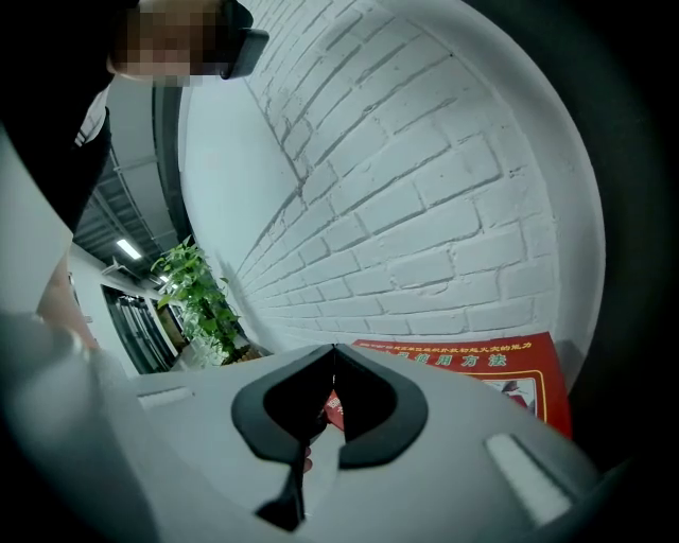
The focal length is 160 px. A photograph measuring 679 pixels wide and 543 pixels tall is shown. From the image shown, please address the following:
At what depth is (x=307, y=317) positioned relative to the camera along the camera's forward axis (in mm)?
646

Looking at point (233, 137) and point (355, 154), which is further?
point (233, 137)

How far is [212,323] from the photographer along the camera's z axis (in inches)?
41.94

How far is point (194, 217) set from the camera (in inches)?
67.51

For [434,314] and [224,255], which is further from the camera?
[224,255]

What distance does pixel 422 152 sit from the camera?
191 millimetres

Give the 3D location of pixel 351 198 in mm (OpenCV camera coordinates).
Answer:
(24, -139, 301)

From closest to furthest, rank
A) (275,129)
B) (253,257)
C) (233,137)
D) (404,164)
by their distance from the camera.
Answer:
1. (404,164)
2. (275,129)
3. (233,137)
4. (253,257)

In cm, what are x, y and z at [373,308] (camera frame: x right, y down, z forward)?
(8.7, 9.7, 39.0)

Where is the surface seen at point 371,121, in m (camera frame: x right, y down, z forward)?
(0.054, -0.247, 0.209)

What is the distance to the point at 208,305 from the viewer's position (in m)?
1.09

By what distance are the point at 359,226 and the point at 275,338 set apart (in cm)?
121.2

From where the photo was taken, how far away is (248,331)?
73.84 inches

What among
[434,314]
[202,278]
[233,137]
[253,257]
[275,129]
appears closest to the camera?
[434,314]

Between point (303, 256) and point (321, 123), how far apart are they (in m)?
0.34

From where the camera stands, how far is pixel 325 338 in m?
0.63

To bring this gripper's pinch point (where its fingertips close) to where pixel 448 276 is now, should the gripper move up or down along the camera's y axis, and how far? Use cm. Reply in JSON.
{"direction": "up", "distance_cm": 4.1}

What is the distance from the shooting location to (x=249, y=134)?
38.9 cm

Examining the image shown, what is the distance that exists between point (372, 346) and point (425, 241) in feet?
1.06

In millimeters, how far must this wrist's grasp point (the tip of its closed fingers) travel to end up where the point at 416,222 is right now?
235

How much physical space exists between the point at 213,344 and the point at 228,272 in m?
0.66

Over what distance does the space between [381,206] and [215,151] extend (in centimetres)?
91.7

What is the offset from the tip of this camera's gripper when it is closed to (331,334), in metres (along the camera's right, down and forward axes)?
(-0.022, 0.195, 0.476)

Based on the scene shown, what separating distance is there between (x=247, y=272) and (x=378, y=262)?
858 millimetres

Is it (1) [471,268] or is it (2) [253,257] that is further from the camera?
(2) [253,257]

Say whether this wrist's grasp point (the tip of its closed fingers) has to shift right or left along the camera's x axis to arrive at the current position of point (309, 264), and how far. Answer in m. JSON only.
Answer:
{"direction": "left", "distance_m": 0.083}

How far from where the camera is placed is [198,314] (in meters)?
1.00
